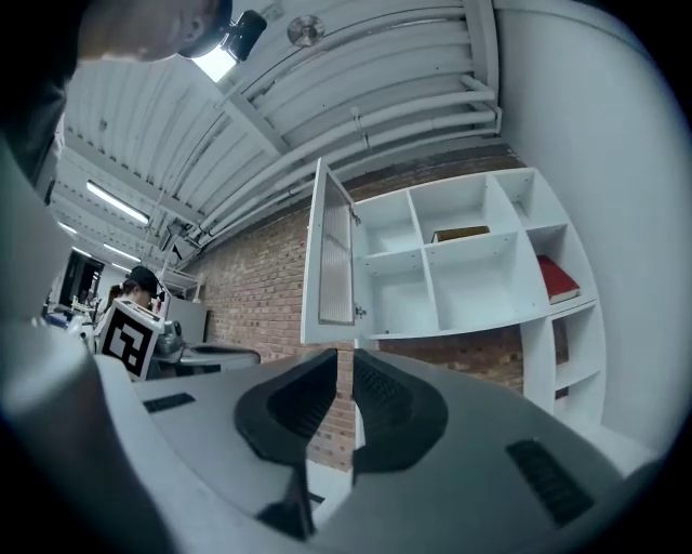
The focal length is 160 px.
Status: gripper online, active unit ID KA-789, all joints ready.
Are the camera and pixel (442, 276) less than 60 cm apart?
Nope.
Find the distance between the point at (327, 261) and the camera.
47.7 cm.
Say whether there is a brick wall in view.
Yes, there is.
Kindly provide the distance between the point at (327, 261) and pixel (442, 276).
59.6 cm.
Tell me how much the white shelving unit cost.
Can't tell from the photo.
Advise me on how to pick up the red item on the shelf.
Grip it firmly and lift it out slowly.
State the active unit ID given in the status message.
The active unit ID is KA-789.
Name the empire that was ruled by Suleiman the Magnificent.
The Ottoman Empire.
